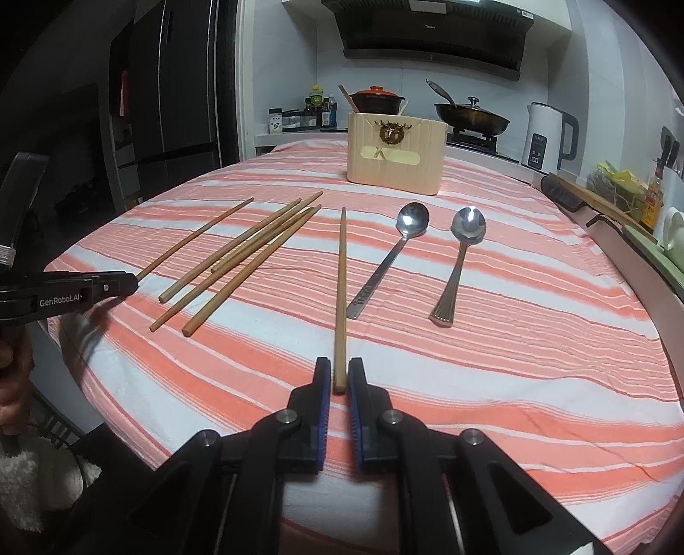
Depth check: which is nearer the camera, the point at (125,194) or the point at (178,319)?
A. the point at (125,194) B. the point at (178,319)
B
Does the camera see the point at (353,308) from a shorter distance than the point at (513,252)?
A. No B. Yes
B
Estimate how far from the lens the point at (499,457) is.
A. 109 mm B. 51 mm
B
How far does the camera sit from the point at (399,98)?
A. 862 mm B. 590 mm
A
